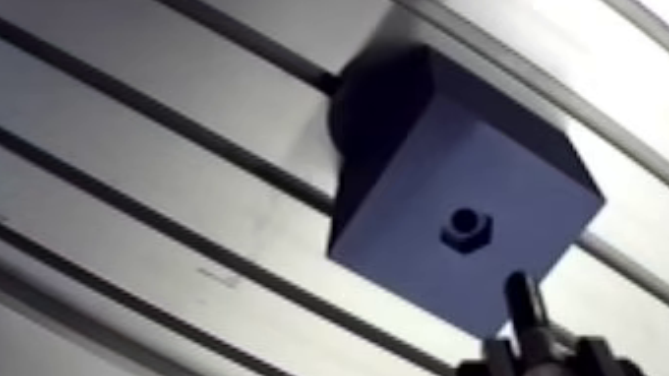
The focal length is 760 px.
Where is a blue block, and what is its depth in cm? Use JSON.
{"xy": [469, 203], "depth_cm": 26.5}
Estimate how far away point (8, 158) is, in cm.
32.3
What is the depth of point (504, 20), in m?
0.297
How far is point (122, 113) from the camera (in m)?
0.315
